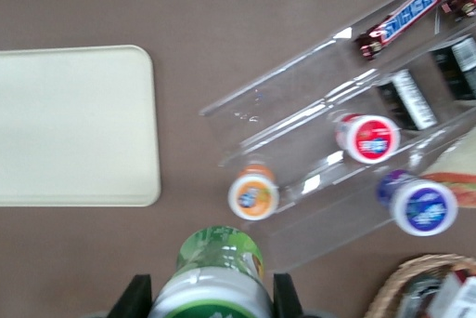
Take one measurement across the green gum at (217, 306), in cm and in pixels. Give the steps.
True span ≈ 4.4 cm
Edge pixels: (152, 306), (271, 306)
Span in pixels = 271 - 152 = 119 px
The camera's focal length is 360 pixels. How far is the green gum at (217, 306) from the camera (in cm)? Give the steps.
Distance = focal length · true span / span in pixels = 360 · 4.4 / 119 = 13.3 cm
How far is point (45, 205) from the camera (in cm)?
63.9
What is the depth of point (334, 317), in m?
0.620
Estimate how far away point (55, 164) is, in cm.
62.3
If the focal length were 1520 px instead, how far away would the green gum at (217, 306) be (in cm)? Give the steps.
Distance = focal length · true span / span in pixels = 1520 · 4.4 / 119 = 56.2 cm
